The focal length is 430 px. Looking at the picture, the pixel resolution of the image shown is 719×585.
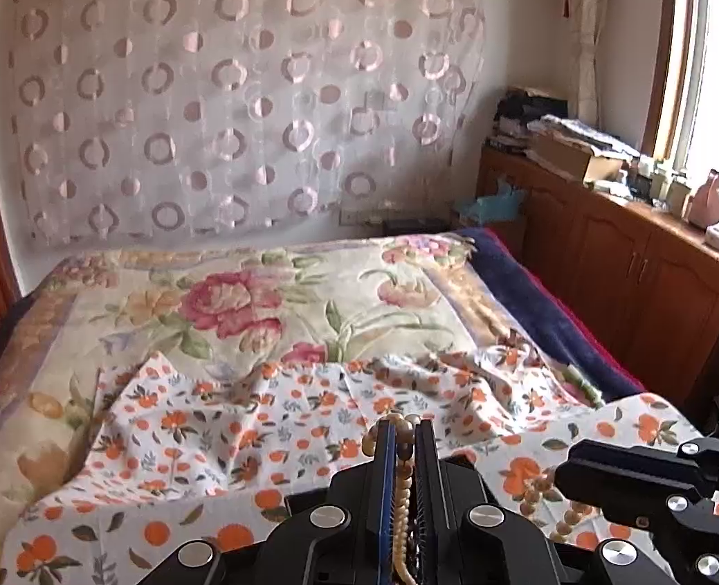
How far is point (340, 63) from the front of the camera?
175.1 centimetres

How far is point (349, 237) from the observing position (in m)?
2.202

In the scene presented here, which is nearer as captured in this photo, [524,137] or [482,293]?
[482,293]

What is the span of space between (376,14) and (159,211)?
1345 millimetres

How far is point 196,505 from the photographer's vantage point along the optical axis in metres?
0.284

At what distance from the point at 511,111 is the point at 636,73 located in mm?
693

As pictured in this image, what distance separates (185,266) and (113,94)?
3.396 ft

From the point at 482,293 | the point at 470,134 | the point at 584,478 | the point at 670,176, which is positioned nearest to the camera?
the point at 584,478

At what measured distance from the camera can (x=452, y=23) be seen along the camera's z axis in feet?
5.749

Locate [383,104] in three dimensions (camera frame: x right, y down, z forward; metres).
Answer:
(0.094, -0.900, 1.892)

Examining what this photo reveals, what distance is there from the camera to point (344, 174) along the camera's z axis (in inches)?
80.00

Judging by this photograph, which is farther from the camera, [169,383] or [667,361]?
[667,361]

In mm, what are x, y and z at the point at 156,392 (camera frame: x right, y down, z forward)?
(-385, 179, 721)

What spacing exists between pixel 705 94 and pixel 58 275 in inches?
101.30

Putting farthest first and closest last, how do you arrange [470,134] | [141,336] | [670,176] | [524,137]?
[470,134] > [524,137] > [670,176] > [141,336]

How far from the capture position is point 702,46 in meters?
1.200

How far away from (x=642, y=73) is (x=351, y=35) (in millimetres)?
1355

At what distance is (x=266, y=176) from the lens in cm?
193.0

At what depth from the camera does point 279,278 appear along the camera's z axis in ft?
3.804

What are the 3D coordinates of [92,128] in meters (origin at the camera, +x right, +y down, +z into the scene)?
(-1.222, -0.757, 1.550)

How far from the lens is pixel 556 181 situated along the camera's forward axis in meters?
1.646

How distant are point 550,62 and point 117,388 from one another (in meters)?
2.438

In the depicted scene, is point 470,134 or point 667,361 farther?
point 470,134
